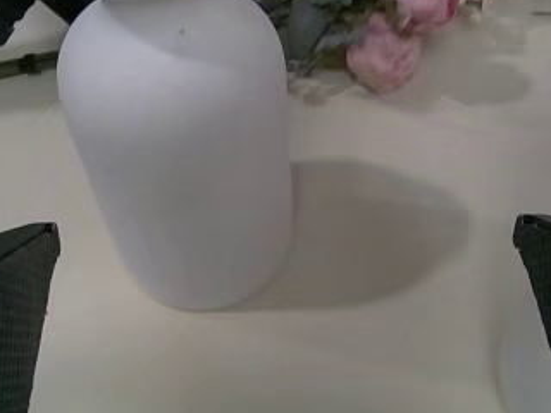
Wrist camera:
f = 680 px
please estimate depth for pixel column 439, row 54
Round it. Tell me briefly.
Around 38 cm.

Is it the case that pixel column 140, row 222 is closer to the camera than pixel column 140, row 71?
no

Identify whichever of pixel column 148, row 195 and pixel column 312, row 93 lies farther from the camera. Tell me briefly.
The farther one is pixel column 312, row 93.

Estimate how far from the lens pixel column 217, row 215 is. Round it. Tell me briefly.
Its depth is about 24 cm.

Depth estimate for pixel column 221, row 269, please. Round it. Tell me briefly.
Approximately 26 cm.

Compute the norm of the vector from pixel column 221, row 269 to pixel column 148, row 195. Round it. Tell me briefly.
Approximately 5 cm.

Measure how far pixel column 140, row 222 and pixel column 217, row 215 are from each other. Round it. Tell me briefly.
~3 cm

